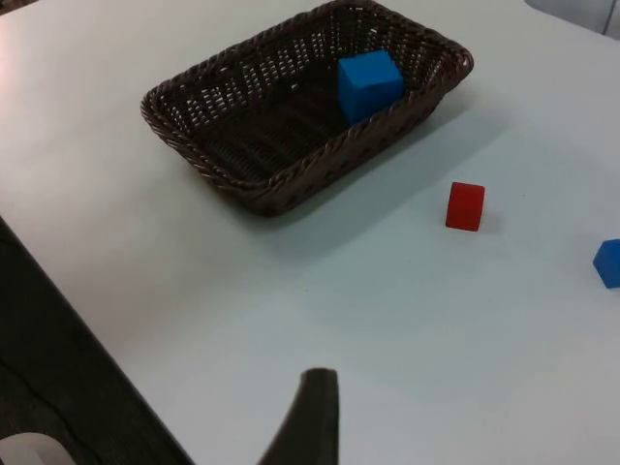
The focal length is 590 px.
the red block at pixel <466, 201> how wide 2.7 cm.
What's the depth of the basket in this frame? 63.0 cm.
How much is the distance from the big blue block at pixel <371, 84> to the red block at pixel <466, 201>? 14.8 cm.
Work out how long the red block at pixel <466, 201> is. 3.9 cm.
